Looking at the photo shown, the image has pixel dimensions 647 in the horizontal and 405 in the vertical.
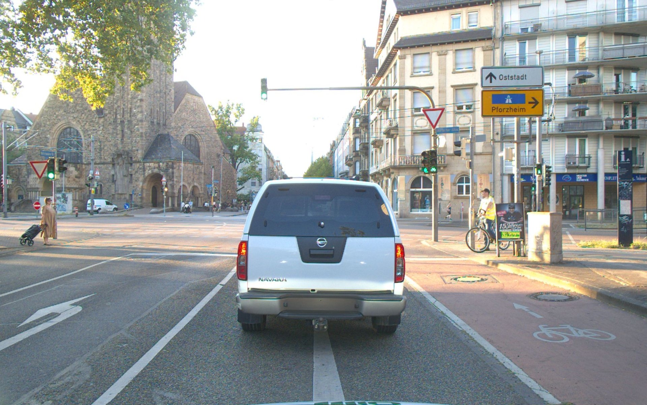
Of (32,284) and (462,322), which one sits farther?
(32,284)

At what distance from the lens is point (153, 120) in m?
78.7

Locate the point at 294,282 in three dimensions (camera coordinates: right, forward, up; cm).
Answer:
(-35, 545, -80)

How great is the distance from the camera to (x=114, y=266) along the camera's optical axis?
12450 mm

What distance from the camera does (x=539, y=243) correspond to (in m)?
11.9

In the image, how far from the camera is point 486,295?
883 centimetres

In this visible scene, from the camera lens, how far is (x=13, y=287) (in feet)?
32.9

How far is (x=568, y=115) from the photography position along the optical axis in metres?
46.4

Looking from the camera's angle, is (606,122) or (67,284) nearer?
(67,284)

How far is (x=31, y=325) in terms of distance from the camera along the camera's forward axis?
6708 mm

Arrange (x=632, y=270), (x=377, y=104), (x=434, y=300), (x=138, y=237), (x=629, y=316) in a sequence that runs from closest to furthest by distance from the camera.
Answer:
(x=629, y=316), (x=434, y=300), (x=632, y=270), (x=138, y=237), (x=377, y=104)

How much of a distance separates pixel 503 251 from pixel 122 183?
70.9 m

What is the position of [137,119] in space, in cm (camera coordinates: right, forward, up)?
(-2687, 7660, 1069)

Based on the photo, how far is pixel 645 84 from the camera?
4699 cm

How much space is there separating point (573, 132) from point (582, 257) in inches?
1457

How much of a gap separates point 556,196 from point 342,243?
162ft

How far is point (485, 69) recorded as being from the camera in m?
13.2

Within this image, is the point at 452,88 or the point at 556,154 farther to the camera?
the point at 452,88

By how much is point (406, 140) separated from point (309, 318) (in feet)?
154

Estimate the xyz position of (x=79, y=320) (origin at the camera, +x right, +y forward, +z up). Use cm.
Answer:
(-324, 708, -150)

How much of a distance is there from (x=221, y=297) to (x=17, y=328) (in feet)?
9.49

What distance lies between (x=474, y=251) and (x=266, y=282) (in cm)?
1086

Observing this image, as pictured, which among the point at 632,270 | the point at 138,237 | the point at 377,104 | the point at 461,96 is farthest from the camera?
the point at 377,104
